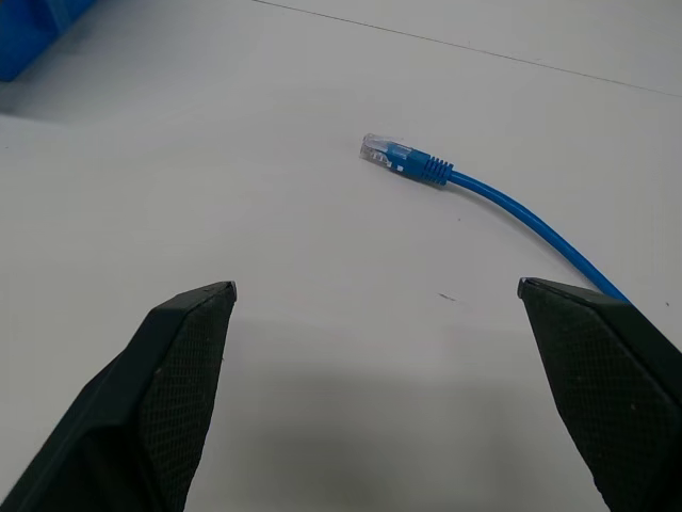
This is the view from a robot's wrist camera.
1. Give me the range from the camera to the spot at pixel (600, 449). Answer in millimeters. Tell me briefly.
Maybe 71 millimeters.
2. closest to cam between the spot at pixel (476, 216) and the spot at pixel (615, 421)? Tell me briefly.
It's the spot at pixel (615, 421).
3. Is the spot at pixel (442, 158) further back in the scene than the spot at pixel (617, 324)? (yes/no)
yes
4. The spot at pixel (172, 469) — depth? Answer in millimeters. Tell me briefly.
It's roughly 65 millimeters from the lens.
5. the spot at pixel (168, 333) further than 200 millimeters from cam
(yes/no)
no
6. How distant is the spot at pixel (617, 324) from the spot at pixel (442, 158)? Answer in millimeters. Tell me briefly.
Looks like 141 millimeters.
